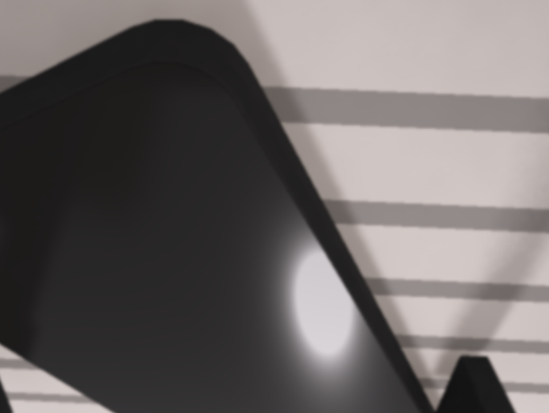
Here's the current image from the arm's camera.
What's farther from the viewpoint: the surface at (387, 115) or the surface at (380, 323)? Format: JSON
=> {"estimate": "surface at (380, 323)"}
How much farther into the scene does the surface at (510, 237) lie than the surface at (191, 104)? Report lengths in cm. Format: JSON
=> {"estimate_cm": 3.2}
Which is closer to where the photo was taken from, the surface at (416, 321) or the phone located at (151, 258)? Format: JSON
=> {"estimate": "phone located at (151, 258)"}
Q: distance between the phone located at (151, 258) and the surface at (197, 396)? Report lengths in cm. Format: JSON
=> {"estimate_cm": 5.5}
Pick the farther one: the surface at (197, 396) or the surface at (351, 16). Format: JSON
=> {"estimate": "surface at (197, 396)"}
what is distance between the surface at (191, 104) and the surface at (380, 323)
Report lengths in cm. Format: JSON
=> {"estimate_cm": 6.2}
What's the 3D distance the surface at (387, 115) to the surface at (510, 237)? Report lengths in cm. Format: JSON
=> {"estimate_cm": 3.7}
